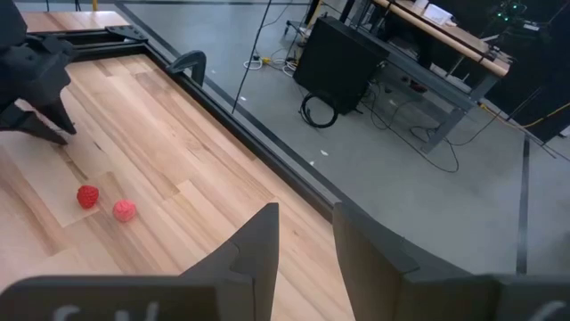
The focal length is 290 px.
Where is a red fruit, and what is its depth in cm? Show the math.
Position in the image: (87, 192)
Endpoints: (87, 185), (87, 208)
Size in pixels = 208 - 185 = 23 px
True size: about 2.7 cm
Depth = focal length * true size / size in pixels = 290 * 2.7 / 23 = 34.0 cm
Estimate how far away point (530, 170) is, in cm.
310.8
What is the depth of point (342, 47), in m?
2.21
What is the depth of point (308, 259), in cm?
41.4
